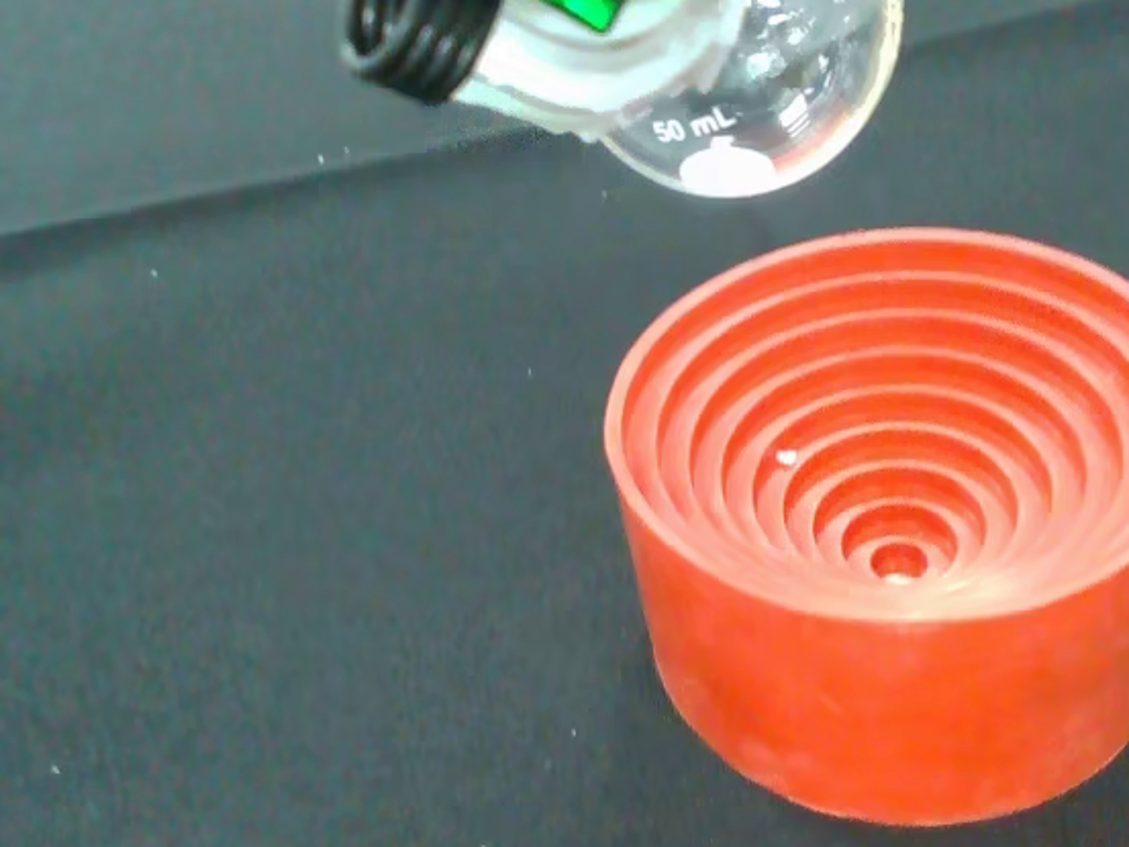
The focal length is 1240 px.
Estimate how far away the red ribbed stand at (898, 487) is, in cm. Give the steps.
True size ≈ 10.4 cm
Endpoints: (822, 809), (959, 231)
Size in pixels = √((959 - 822)² + (809 - 231)²) = 594 px
Depth = focal length × true size / size in pixels = 1240 × 10.4 / 594 = 21.7 cm
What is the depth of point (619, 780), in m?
0.212
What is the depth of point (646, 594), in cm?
20.8
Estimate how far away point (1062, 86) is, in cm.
36.3
